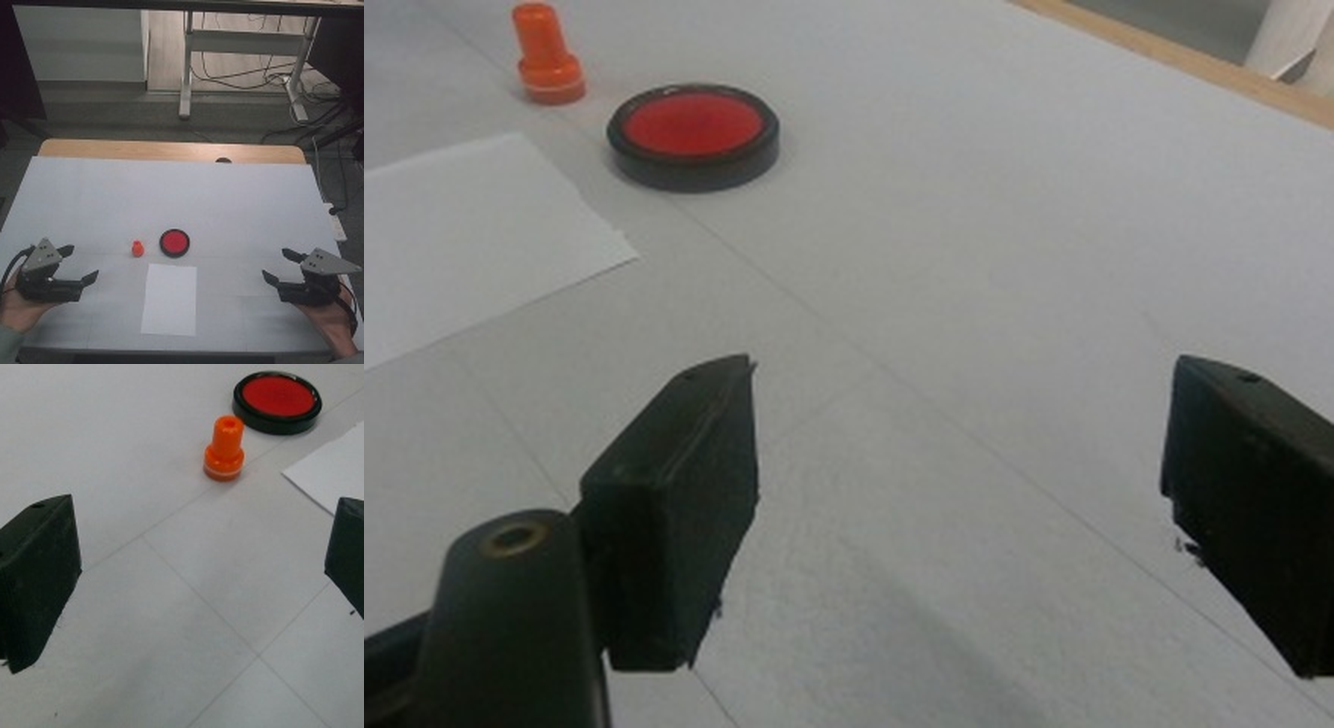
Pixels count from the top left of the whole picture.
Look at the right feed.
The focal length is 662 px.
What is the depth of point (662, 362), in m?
0.197
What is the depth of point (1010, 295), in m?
0.231
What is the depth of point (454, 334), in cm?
19.8
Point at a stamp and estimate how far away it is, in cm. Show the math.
Location: (544, 52)
Endpoints: (518, 60), (565, 48)
Span in pixels = sqrt((565 - 518)^2 + (60 - 48)^2) = 49 px
True span ≈ 2.1 cm
Depth = focal length * true span / span in pixels = 662 * 2.1 / 49 = 28.4 cm
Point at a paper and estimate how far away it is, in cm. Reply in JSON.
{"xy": [398, 253], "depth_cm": 22.1}
